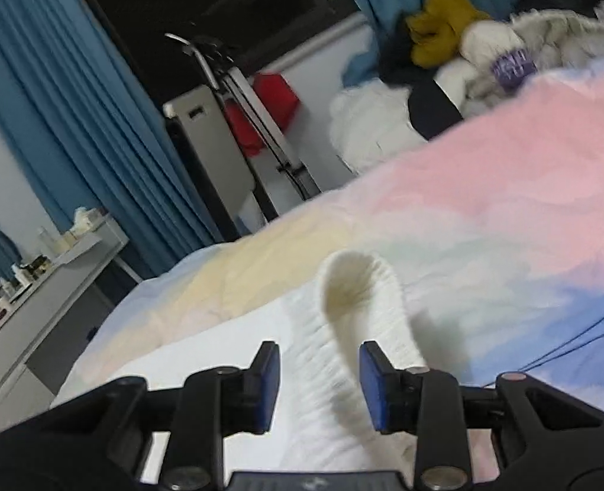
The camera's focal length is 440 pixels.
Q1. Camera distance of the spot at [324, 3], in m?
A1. 1.590 m

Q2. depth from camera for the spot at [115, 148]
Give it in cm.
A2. 182.0 cm

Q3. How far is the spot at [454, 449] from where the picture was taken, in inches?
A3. 2.5 in

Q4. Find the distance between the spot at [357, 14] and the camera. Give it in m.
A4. 1.516 m

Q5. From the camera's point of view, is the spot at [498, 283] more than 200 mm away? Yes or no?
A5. yes

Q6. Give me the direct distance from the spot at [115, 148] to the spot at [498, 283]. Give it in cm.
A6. 184.5 cm

